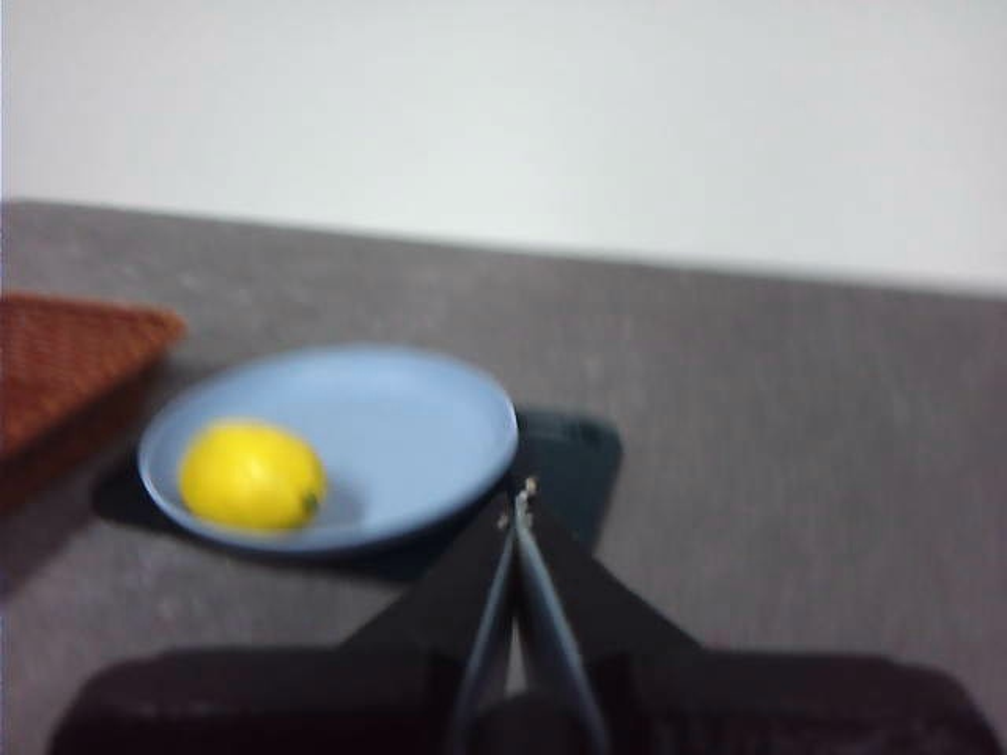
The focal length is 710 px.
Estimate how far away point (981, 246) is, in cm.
69.2
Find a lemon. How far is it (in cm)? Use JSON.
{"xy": [249, 475], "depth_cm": 32.1}
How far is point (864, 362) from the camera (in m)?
0.548
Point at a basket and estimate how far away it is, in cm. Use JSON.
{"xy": [79, 357], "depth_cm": 46.9}
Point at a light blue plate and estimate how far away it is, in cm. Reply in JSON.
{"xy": [411, 428], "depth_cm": 43.5}
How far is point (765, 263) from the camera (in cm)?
74.6
